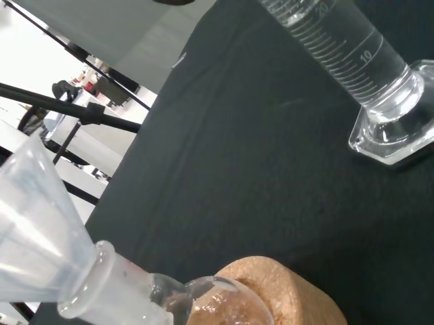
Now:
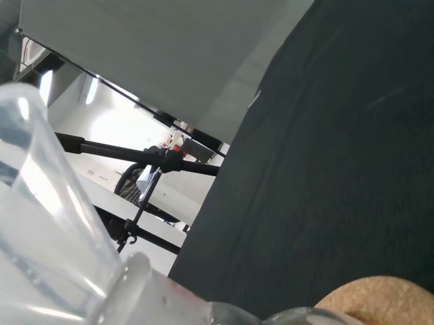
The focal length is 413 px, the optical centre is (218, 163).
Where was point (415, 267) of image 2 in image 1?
[288, 245]
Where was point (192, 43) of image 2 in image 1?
out of view
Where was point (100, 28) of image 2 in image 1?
out of view
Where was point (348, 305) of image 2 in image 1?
[240, 274]
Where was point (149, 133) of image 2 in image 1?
[59, 66]
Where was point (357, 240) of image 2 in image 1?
[253, 219]
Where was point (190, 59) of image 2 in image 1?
out of view
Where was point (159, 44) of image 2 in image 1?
out of view
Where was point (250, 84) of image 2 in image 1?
[174, 33]
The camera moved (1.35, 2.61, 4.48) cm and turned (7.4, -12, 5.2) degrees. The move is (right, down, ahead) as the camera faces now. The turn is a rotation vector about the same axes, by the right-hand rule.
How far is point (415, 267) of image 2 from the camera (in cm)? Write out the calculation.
Match in image 1: (288, 245)
Lens distortion: small
Corrected for the turn = (288, 245) rotated by (-7.4, 12, -5.2) degrees = (397, 298)
Shift in y = 298 - 267 = 31 px
Pixels from centre = 298 - 163 = 135 px
Depth = (focal length * move down - pixels from centre * move ahead) / shift = (413 * 2.61 - 135 * 4.48) / 31 = (1077.93 - 604.8) / 31 = 473.13 / 31 = 15.3 cm
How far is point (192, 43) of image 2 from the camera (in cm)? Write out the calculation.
Match in image 1: out of view, so can't triangulate
Depth ~ 186.0 cm
